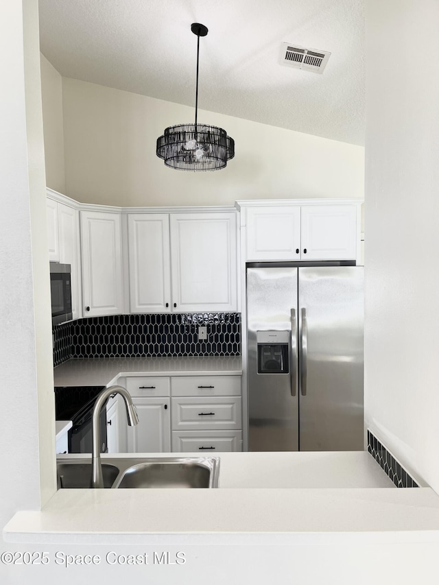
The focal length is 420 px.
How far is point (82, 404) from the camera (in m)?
2.576
